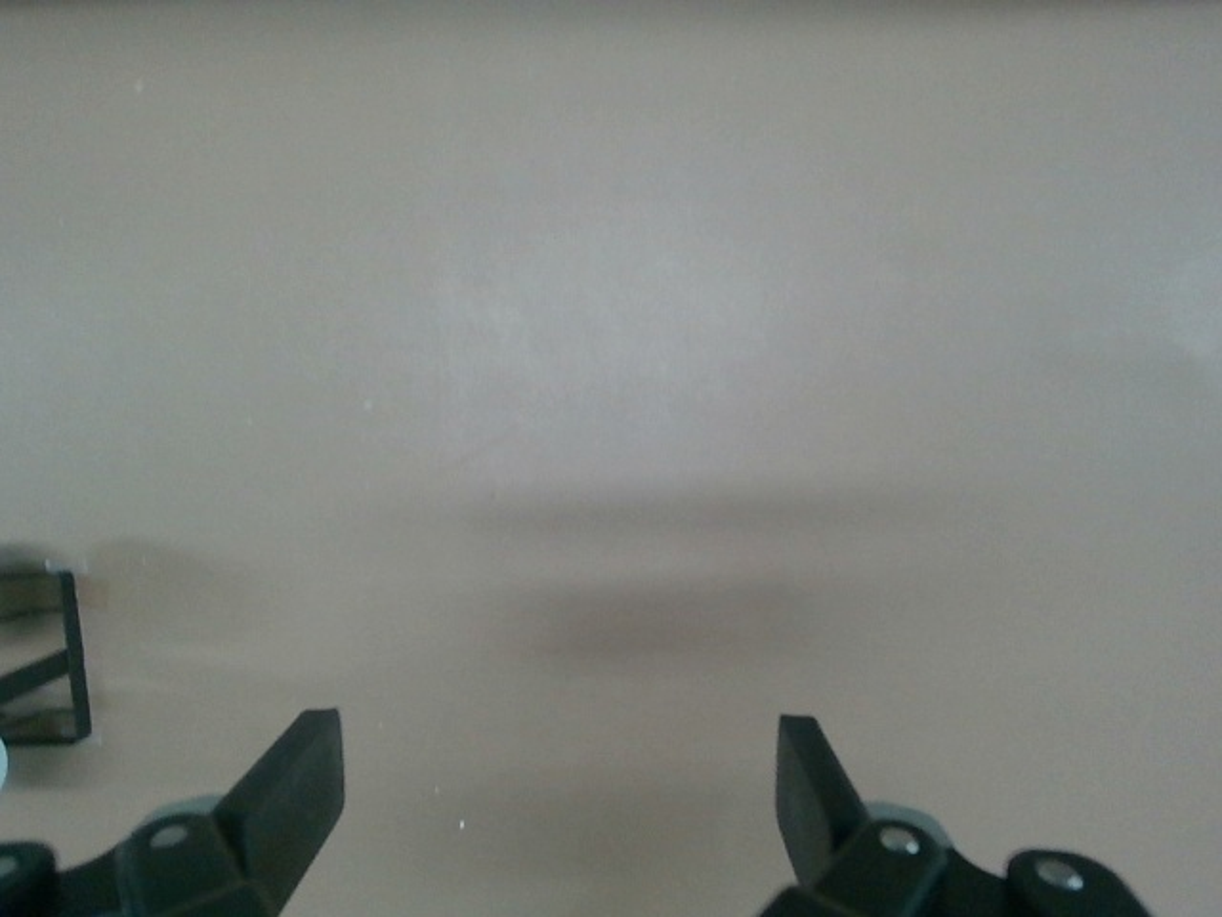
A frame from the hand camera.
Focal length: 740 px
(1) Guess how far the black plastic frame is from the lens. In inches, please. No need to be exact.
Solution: roughly 22 inches
